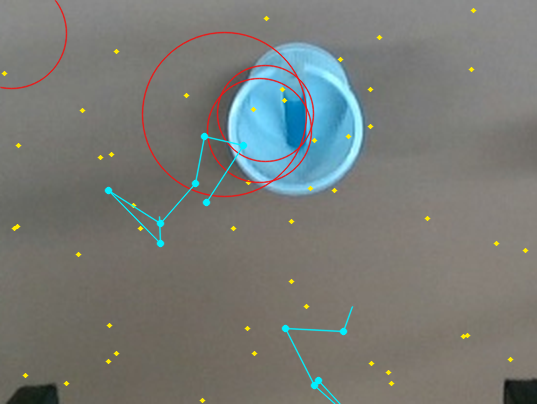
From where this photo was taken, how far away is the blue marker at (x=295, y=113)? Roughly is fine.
54 cm
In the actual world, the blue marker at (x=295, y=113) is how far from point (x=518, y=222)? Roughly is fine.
22 cm
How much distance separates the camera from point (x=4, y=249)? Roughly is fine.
65 cm
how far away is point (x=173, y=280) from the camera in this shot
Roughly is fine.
65 cm
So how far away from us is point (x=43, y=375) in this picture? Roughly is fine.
69 cm
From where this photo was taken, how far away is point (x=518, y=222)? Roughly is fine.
61 cm
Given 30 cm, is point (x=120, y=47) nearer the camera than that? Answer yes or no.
no
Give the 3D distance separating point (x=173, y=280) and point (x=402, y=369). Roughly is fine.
21 cm
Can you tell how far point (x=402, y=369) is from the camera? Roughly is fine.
66 cm
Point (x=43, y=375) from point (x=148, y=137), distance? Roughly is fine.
24 cm
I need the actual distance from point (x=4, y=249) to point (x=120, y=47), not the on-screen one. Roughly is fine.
20 cm
